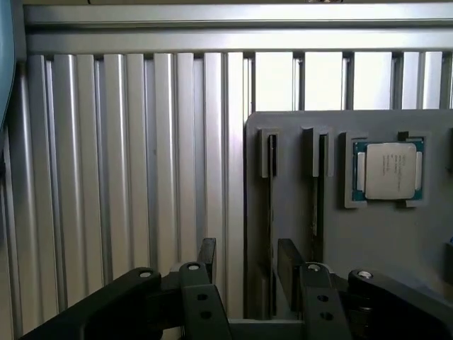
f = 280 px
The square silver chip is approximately 3.7 centimetres in width.
